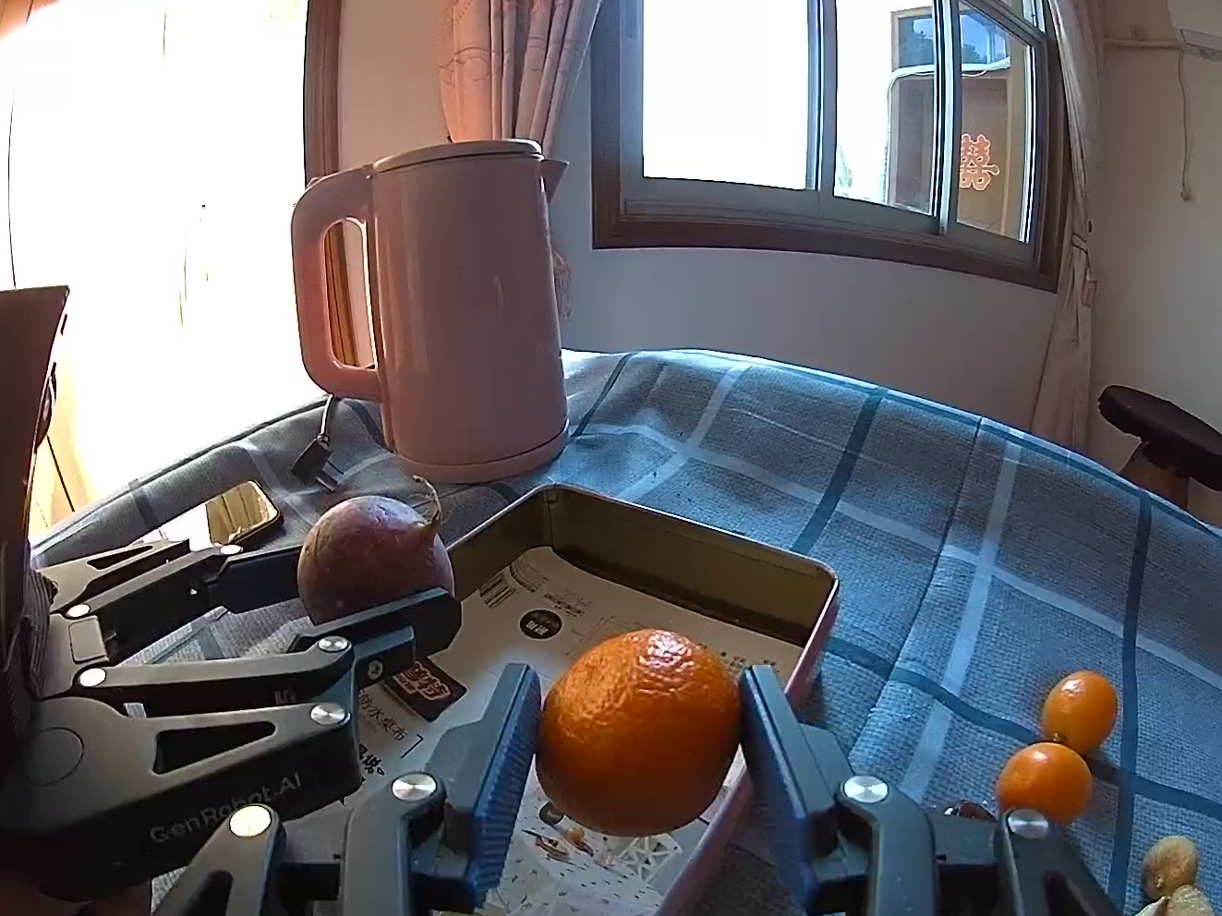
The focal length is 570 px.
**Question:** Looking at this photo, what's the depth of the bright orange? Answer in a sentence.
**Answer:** Measured from the camera, the bright orange is 9.9 cm away.

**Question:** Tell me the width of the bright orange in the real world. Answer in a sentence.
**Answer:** Width-wise, the bright orange comes in at 3.9 cm.

